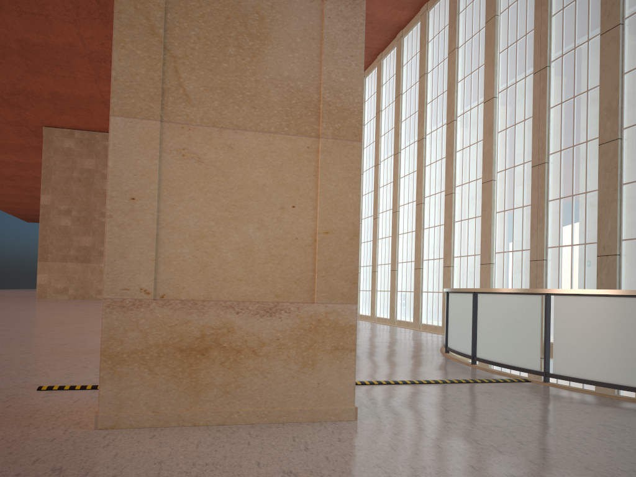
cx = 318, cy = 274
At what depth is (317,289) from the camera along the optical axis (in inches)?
268

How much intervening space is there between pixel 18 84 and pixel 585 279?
44410 mm

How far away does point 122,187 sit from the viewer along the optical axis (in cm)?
624

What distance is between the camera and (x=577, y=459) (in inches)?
216

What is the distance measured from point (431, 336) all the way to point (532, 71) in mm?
10790

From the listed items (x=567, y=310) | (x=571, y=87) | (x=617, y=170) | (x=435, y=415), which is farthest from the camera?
(x=571, y=87)

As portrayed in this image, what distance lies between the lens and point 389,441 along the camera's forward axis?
5937 millimetres

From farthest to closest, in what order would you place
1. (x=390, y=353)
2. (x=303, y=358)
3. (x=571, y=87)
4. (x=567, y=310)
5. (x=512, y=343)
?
1. (x=571, y=87)
2. (x=390, y=353)
3. (x=512, y=343)
4. (x=567, y=310)
5. (x=303, y=358)

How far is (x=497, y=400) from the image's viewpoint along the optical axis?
8.43 m

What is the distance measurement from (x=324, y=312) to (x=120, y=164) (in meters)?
2.95

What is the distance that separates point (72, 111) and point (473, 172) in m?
40.4

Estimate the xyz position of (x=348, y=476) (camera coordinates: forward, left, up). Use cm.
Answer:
(480, -27, -176)

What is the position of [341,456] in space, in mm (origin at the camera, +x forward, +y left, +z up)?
(5370, -228, -1775)

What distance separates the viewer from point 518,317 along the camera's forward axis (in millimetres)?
10988

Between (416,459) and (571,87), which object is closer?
(416,459)

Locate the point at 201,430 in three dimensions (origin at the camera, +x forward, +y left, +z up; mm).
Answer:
(6171, 1307, -1754)

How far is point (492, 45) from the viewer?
23311 mm

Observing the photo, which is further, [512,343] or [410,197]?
[410,197]

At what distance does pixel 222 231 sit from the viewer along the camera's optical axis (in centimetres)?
655

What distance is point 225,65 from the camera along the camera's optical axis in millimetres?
6600

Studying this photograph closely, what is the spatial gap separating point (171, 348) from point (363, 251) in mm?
32521

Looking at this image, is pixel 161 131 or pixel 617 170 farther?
pixel 617 170

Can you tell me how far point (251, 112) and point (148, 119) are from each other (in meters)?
1.20
